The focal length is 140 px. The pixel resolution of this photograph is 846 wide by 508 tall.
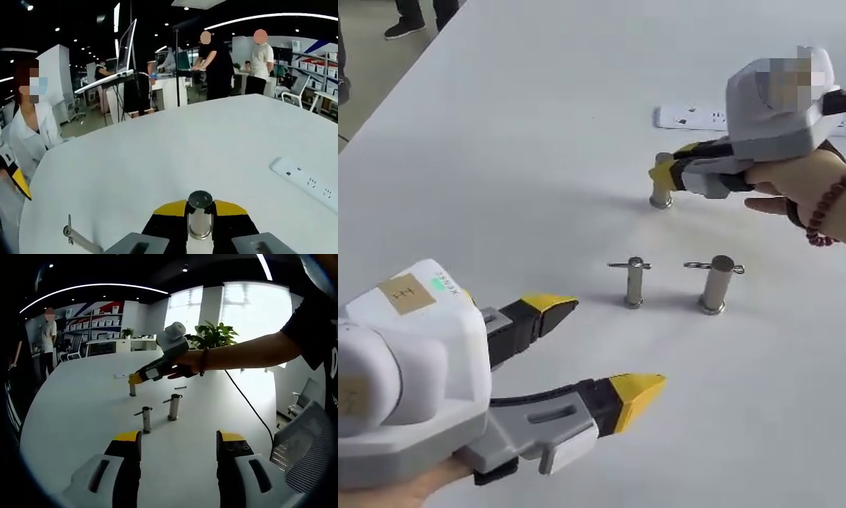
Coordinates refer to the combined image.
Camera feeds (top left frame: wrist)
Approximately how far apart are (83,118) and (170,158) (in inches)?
164.71

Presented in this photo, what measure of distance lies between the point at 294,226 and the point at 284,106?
646mm

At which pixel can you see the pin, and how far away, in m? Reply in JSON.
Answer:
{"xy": [199, 221], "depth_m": 0.100}

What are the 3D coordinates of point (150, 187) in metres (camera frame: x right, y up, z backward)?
(-0.032, -0.095, -0.207)

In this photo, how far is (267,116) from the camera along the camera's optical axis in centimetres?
41.2

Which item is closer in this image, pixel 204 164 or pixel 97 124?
pixel 204 164

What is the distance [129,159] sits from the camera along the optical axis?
11.26 inches

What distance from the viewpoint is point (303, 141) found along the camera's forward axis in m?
0.242

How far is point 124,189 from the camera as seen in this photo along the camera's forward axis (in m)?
0.208

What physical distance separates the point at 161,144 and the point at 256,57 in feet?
7.587

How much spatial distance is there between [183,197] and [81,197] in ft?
0.602

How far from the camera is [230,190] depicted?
0.579 feet

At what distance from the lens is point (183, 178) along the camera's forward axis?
0.705 ft

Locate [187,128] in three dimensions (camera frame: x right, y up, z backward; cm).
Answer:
(5.1, -0.4, -38.8)

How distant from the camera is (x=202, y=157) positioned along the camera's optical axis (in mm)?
260

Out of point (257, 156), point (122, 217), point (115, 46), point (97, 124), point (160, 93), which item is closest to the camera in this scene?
point (122, 217)

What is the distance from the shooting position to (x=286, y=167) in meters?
0.184

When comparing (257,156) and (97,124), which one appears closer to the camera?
(257,156)
